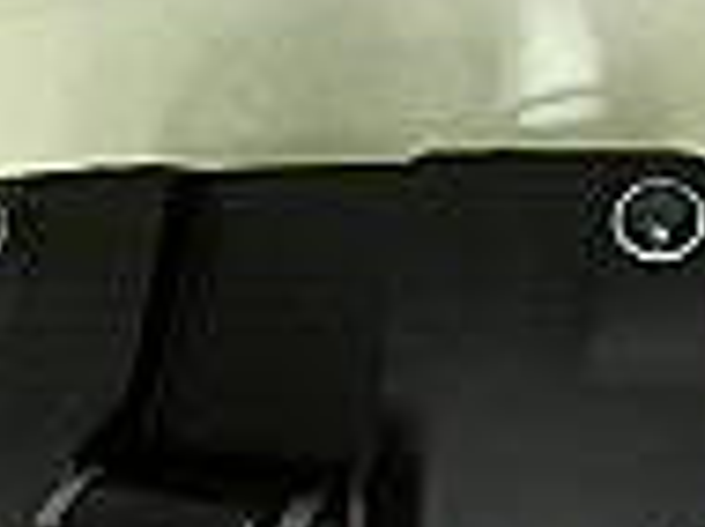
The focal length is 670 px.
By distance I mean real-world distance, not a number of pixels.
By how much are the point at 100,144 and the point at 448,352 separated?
0.674m

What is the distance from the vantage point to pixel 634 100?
0.716 metres

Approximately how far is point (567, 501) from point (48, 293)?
0.423m

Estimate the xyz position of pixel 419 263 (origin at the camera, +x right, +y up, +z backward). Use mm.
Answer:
(45, 0, -452)

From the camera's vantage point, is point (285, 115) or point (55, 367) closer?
point (55, 367)

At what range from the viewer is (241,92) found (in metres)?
0.868

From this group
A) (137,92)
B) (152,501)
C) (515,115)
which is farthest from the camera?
(137,92)

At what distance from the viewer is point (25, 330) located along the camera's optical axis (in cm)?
54.9

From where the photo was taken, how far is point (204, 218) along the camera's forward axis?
570 millimetres

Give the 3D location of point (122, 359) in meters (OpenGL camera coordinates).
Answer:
(-0.173, -0.073, -0.508)

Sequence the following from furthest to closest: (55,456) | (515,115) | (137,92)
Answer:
(137,92) → (515,115) → (55,456)

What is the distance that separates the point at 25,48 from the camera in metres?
0.995

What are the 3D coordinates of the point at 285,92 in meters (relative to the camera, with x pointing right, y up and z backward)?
(-0.084, 0.216, -0.849)

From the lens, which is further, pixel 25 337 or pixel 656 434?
pixel 25 337

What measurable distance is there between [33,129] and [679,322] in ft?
2.916

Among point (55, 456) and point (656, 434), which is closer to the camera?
point (656, 434)

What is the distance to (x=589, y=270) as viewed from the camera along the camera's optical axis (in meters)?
0.420

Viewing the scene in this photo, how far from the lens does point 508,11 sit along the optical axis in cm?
77.8

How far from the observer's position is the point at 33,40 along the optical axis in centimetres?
99.3

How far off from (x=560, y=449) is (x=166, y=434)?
0.945ft

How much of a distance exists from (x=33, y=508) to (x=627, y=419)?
417mm

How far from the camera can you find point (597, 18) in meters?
0.744

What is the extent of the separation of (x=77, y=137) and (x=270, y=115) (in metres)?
0.290
